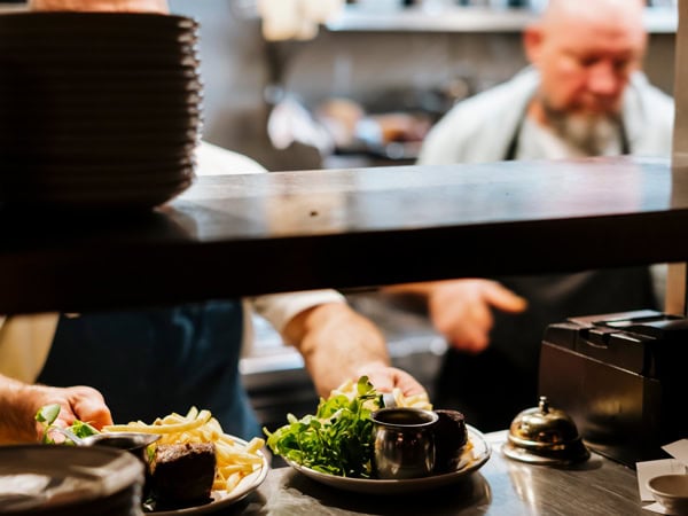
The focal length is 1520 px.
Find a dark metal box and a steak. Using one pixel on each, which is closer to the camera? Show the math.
Dark metal box: at (620, 381), depth ~ 198.0 cm
Steak: at (182, 473), depth ~ 177.9 cm
Comparison: 177.9 < 198.0
Closer: steak
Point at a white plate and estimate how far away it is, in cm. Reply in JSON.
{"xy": [411, 484], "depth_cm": 185.2}
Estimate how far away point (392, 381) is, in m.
2.148
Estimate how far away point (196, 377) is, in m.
2.745
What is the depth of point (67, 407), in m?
1.951
